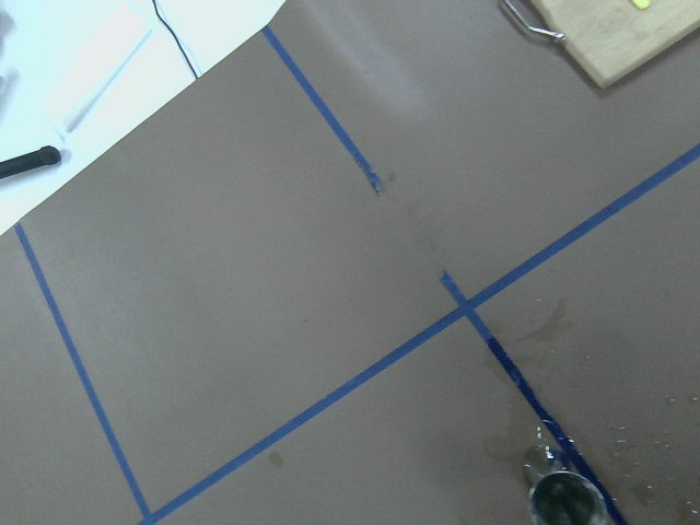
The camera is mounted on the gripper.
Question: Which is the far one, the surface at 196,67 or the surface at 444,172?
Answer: surface at 196,67

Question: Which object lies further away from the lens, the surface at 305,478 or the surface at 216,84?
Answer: surface at 216,84

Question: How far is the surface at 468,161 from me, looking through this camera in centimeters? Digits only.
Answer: 51.0

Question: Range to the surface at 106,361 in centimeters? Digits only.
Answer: 57.8

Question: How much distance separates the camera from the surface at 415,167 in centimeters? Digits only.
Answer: 52.3

